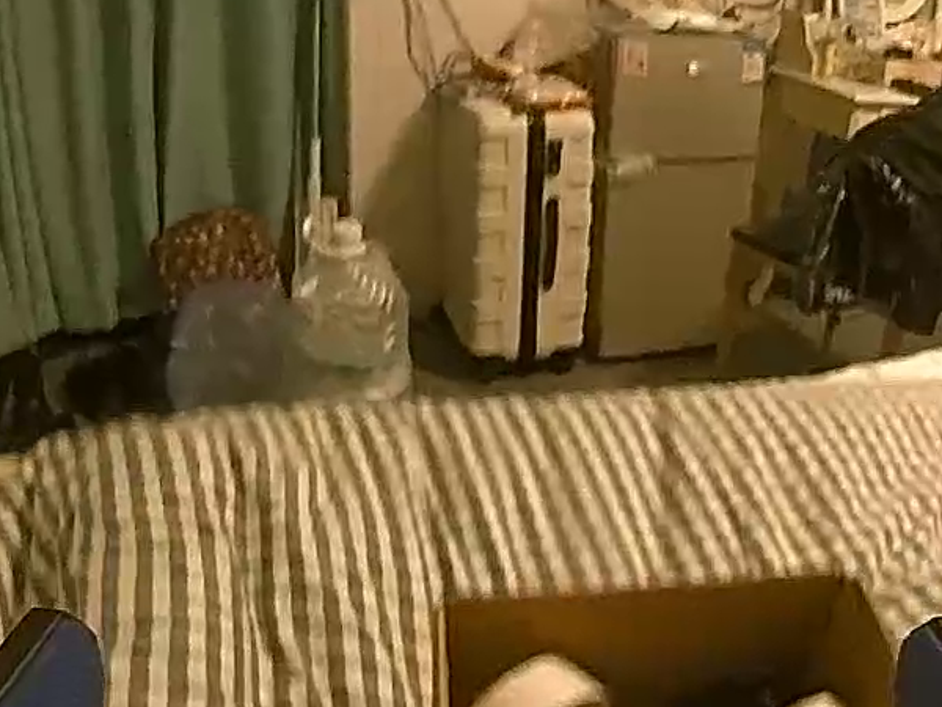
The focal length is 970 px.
1. For the cardboard box near x=809, y=633 to reach the small fridge near x=677, y=102, which vertical direction in the image does it need to move?
up
2. Okay, so there's the cardboard box near x=809, y=633. Is the small fridge near x=677, y=102 closer to the camera than that, or farther?
farther
3. Would the cardboard box near x=809, y=633 need to be nudged right or left to be horizontally centred in the image?
left
